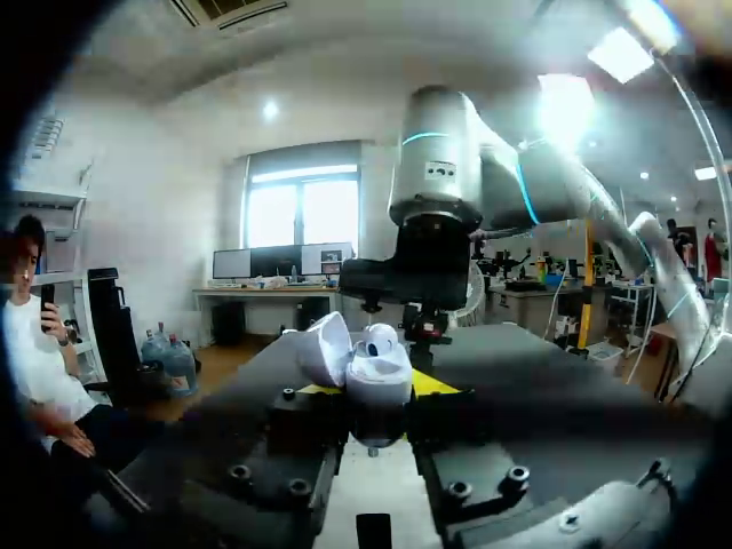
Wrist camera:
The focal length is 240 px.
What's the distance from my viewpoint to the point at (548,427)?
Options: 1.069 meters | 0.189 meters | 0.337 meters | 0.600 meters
0.189 meters
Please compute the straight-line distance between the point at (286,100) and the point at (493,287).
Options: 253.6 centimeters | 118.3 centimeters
253.6 centimeters
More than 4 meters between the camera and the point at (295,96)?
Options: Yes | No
No
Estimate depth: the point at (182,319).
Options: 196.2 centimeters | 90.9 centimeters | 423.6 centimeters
196.2 centimeters
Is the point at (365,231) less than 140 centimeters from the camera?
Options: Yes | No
No
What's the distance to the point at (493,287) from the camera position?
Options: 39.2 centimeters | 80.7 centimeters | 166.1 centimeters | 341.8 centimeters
166.1 centimeters
